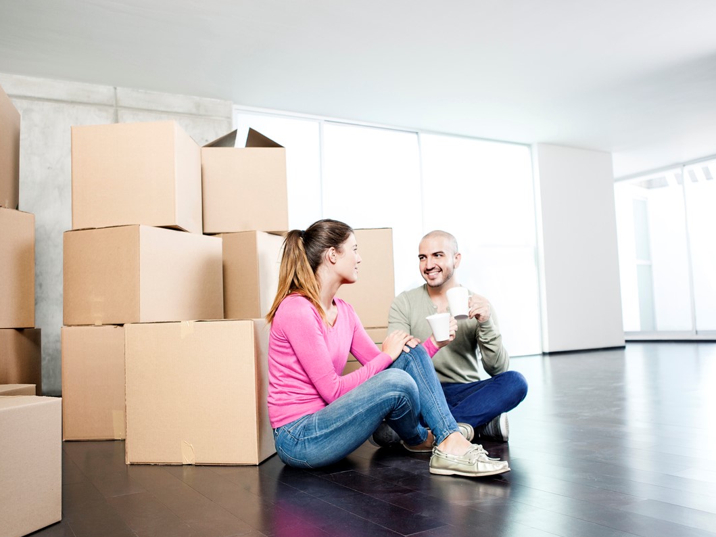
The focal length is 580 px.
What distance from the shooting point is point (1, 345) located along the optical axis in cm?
250

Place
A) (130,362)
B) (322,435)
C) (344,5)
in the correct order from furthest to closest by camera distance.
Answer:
1. (344,5)
2. (130,362)
3. (322,435)

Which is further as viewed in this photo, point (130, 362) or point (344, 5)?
point (344, 5)

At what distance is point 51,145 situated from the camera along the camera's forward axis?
14.5ft

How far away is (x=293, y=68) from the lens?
4556mm

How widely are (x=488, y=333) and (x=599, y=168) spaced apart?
6417mm

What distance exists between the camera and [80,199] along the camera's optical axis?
256cm

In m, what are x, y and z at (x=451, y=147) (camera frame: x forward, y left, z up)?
(6.59, -1.05, 1.35)

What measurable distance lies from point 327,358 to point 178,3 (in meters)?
2.71

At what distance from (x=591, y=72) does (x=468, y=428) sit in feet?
13.3

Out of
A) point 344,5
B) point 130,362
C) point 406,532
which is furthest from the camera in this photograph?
point 344,5

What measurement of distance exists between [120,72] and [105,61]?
7.1 inches

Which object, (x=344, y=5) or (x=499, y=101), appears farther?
(x=499, y=101)

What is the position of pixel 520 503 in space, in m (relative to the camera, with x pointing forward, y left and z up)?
(1.53, -0.42, -0.61)

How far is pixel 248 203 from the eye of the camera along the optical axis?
10.3 feet

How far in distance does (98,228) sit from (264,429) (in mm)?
1174

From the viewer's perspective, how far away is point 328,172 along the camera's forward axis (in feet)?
18.7

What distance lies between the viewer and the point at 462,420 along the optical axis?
220cm

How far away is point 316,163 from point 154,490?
13.9 feet

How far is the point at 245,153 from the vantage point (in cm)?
316

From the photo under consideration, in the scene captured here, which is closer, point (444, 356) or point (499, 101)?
point (444, 356)

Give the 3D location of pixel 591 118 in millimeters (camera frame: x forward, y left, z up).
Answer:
(6356, -2501, 1606)

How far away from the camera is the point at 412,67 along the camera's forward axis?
15.3 ft
